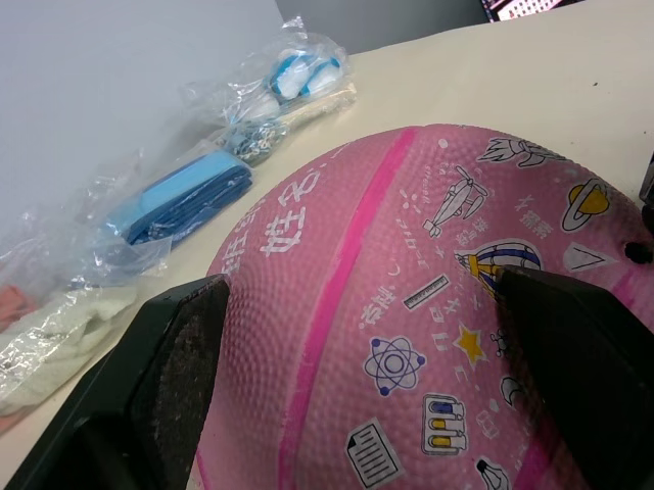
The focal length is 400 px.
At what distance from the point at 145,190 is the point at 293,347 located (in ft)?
1.61

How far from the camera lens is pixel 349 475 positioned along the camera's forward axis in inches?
2.91

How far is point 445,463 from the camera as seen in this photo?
72 mm

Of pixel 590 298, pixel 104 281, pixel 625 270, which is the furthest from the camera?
pixel 104 281

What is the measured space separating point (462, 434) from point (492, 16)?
3.410 feet

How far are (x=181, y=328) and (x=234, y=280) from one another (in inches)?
1.25

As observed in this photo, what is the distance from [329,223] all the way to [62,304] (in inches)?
14.88

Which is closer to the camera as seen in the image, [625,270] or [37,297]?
[625,270]

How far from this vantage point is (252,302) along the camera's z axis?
3.73 inches

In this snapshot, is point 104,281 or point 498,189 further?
point 104,281

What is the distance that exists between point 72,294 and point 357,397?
1.297 ft

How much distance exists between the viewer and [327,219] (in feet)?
0.32

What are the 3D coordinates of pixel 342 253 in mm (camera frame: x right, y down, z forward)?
(3, 2, 90)

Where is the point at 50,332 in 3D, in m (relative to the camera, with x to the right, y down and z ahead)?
(-0.251, 0.078, 0.355)

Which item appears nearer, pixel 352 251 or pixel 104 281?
pixel 352 251

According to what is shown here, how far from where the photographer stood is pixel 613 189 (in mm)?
108

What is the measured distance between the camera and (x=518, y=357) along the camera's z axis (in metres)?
0.09

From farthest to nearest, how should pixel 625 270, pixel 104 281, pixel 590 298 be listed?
pixel 104 281
pixel 625 270
pixel 590 298

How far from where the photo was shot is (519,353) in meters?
0.09

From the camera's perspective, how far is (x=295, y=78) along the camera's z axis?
0.62 metres

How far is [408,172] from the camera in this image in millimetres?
106

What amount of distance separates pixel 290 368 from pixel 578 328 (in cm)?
5.4

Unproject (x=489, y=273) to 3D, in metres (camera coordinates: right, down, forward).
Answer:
(0.038, 0.007, 0.098)
